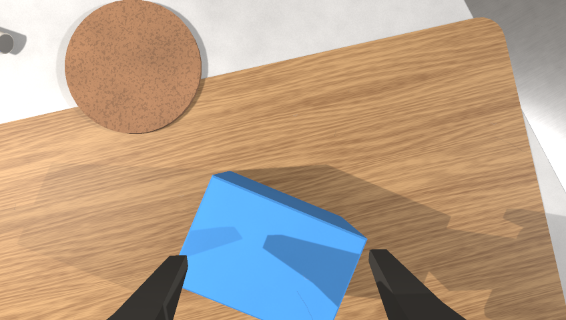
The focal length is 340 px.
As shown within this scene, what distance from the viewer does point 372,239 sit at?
244 millimetres

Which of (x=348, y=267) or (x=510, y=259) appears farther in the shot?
(x=510, y=259)

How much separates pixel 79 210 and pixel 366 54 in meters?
0.23

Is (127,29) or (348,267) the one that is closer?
(348,267)

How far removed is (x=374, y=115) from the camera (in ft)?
0.80

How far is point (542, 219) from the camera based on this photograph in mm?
247

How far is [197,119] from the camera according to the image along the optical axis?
0.792ft

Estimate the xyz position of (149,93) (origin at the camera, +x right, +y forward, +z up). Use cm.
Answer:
(-9.3, 23.6, 4.6)

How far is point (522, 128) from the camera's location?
24.7 centimetres

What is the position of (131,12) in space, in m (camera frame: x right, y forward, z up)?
(-0.106, 0.236, 0.103)

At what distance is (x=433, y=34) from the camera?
0.25 meters

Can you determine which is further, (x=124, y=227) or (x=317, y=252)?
(x=124, y=227)

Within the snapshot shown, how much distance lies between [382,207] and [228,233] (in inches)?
4.86

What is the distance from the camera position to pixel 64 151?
23.9 cm

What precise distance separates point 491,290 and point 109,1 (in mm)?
344

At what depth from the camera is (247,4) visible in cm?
24.3

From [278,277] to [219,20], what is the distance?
180 mm
